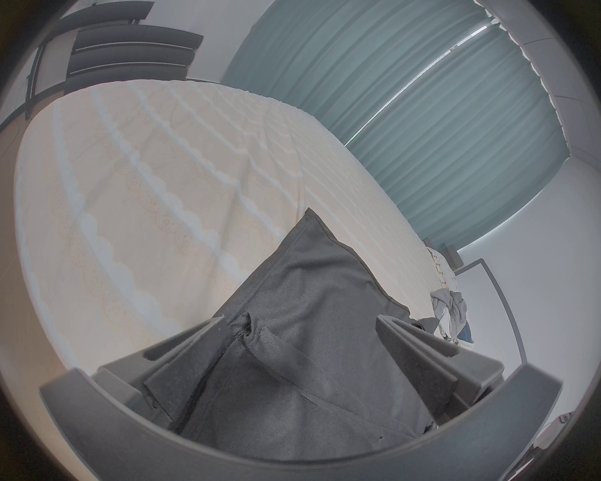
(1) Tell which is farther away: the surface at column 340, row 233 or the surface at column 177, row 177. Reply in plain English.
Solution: The surface at column 340, row 233 lies farther out.
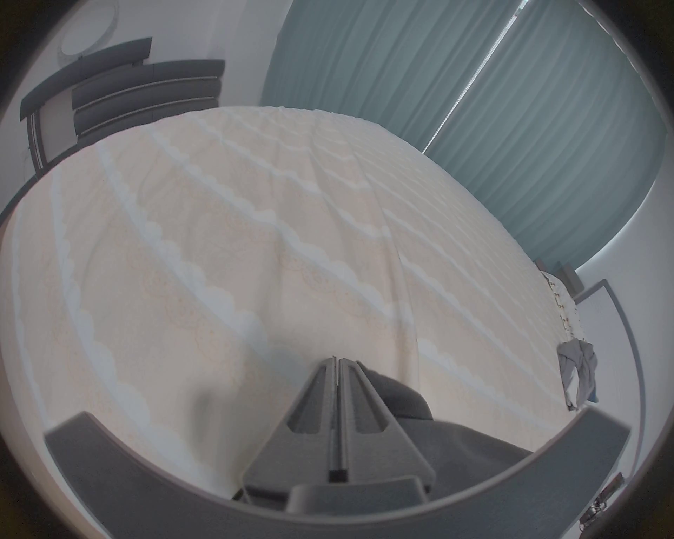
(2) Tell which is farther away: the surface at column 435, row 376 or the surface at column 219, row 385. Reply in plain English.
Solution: The surface at column 435, row 376 lies farther out.
